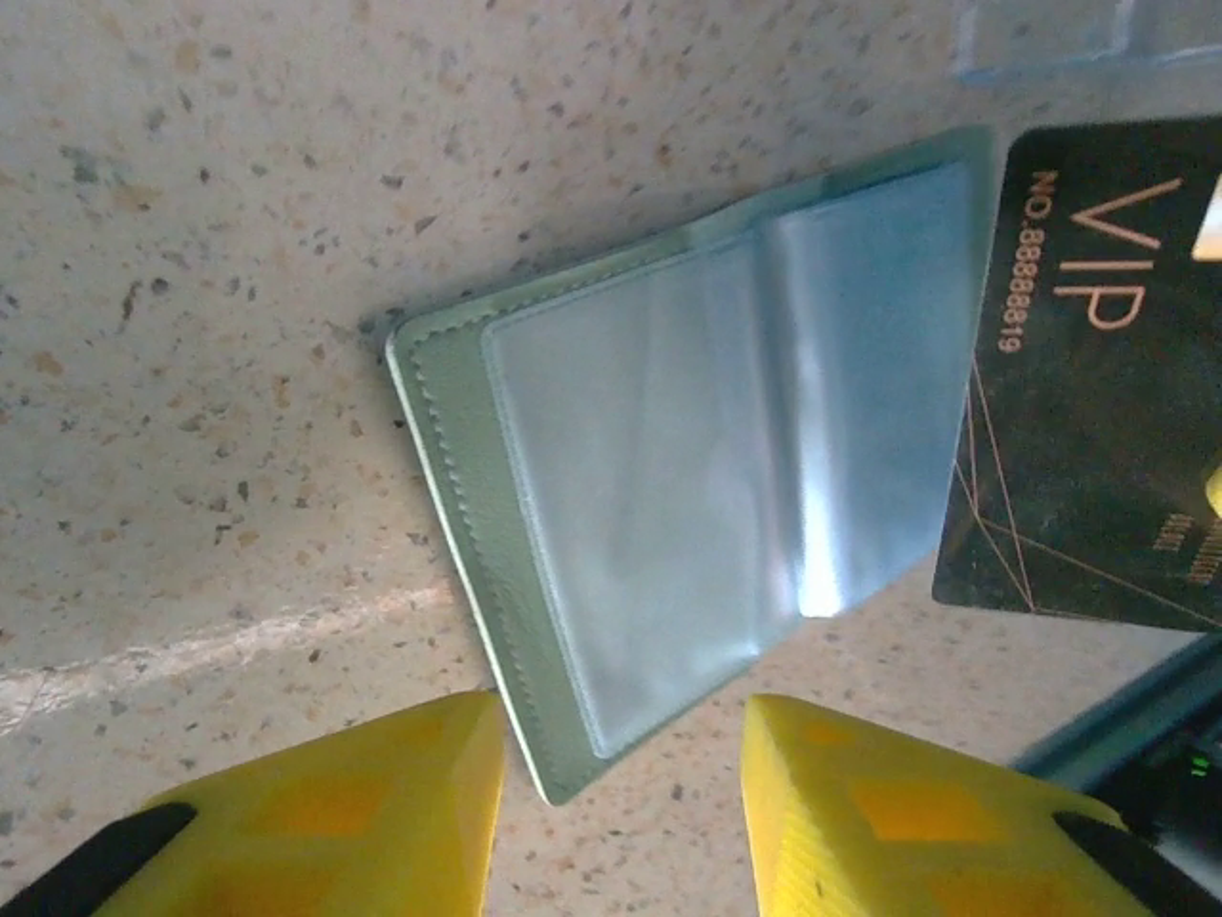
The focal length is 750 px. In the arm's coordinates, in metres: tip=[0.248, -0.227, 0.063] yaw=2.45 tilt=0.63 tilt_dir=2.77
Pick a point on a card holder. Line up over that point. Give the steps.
Card holder: at (684, 438)
Going straight down, the gripper lands at: (464, 584)
Error right in the image ~ 0.045 m
Error up in the image ~ 0.021 m
Image right, in the arm's axes = (cos(yaw), sin(yaw)) = (cos(2.45), sin(2.45)) = (-0.770, 0.638)
Image up, in the arm's axes = (-sin(yaw), cos(yaw)) = (-0.638, -0.770)
Move = error right * image right + error up * image up = 0.045 * (-0.770, 0.638) + 0.021 * (-0.638, -0.770) = (-0.048, 0.013) m
Target = tip + move = (0.248, -0.227) + (-0.048, 0.013) = (0.200, -0.214) m
Distance to move = sqrt((-0.048)**2 + 0.013**2) = 0.050 m
Already lined up (within 0.02 m)? 0.050 >= 0.02, so no
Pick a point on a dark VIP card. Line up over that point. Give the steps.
Dark VIP card: at (1079, 514)
Going straight down, the gripper lands at: (464, 584)
Error right in the image ~ 0.073 m
Error up in the image ~ 0.018 m
Image right, in the arm's axes = (cos(yaw), sin(yaw)) = (cos(2.45), sin(2.45)) = (-0.770, 0.638)
Image up, in the arm's axes = (-sin(yaw), cos(yaw)) = (-0.638, -0.770)
Move = error right * image right + error up * image up = 0.073 * (-0.770, 0.638) + 0.018 * (-0.638, -0.770) = (-0.068, 0.033) m
Target = tip + move = (0.248, -0.227) + (-0.068, 0.033) = (0.180, -0.194) m
Distance to move = sqrt((-0.068)**2 + 0.033**2) = 0.076 m
Already lined up (within 0.02 m)? 0.076 >= 0.02, so no
